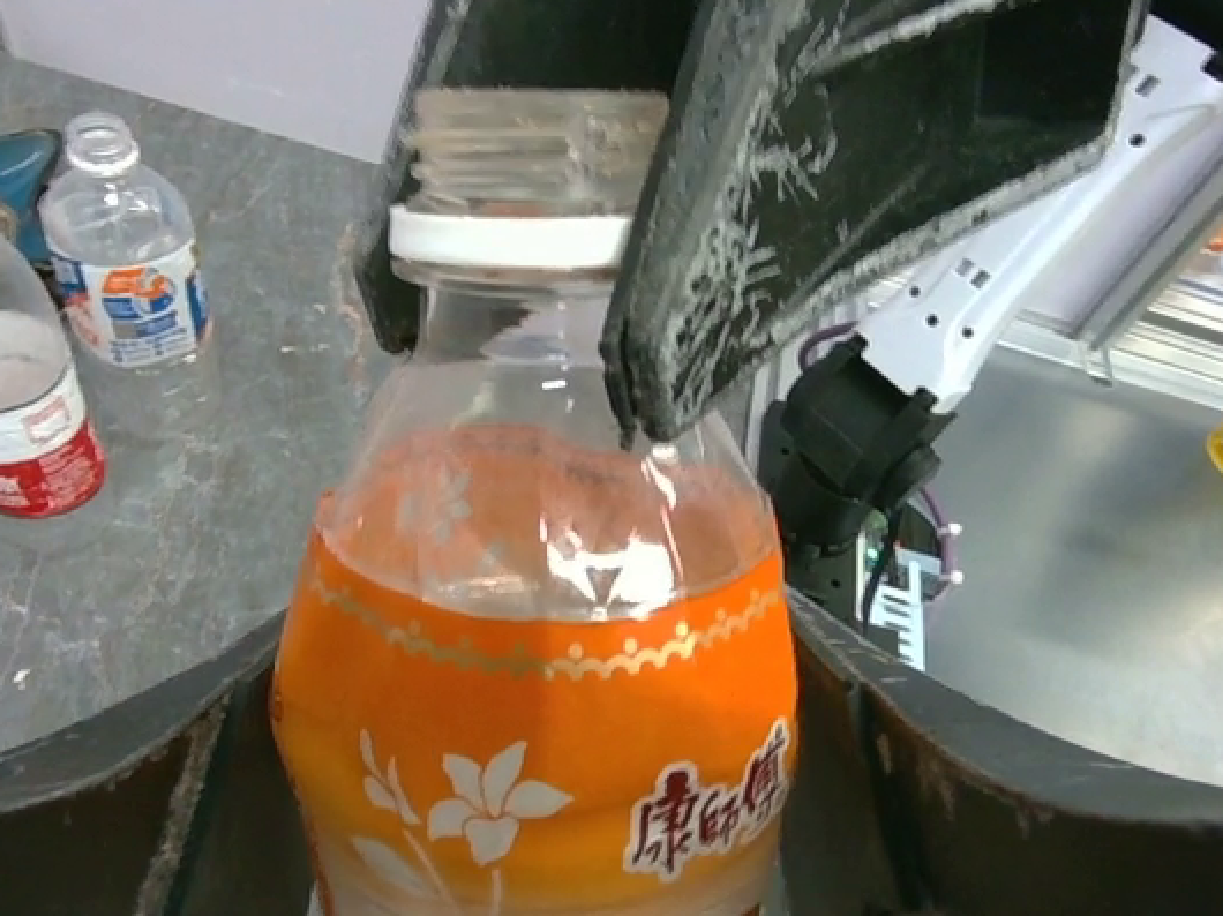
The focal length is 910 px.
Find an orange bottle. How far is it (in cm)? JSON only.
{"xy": [538, 734], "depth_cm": 8.4}
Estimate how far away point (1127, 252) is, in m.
0.73
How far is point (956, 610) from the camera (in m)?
0.59
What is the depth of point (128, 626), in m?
0.48
